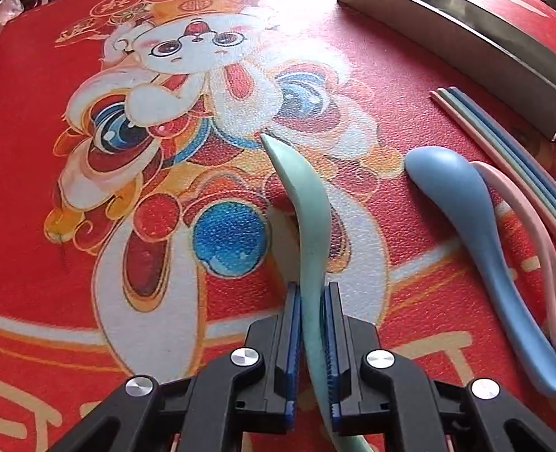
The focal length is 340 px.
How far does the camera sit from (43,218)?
15.7 cm

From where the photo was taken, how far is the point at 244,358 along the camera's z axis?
8.2cm

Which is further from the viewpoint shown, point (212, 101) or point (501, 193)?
point (212, 101)

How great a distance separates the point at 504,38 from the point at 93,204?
370mm

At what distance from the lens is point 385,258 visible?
0.145 meters

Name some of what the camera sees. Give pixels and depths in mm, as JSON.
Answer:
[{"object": "red tablecloth", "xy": [34, 257], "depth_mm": 144}, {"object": "green spoon", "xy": [308, 212], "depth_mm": 127}, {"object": "pink spoon", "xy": [548, 268], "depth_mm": 118}, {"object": "blue spoon", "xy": [475, 234], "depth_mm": 138}]

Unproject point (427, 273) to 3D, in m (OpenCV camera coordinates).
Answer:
(0.065, 0.022, 0.140)

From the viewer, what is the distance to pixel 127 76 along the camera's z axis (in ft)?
0.753

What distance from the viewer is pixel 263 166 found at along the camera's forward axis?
6.89 inches

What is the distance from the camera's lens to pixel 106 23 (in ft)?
0.978

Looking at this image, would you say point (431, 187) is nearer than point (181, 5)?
Yes

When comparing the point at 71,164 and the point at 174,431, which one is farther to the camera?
the point at 71,164

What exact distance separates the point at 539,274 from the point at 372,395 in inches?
5.02

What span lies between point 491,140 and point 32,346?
0.903 feet

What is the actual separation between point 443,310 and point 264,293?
0.076 m

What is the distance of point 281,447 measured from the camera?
0.104m

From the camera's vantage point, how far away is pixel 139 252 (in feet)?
0.483

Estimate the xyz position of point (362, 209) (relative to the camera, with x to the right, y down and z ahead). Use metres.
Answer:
(0.040, -0.008, 0.160)
